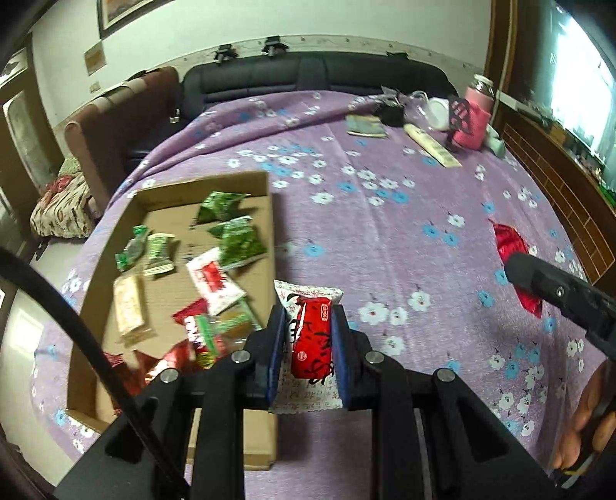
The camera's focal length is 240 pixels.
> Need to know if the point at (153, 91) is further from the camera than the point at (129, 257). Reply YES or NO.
YES
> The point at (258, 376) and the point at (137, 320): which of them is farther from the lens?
the point at (137, 320)
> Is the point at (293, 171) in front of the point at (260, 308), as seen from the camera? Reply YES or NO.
NO
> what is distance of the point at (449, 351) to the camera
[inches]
6.8 inches
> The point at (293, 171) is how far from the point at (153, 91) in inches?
58.5 inches
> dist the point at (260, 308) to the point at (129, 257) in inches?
6.9 inches
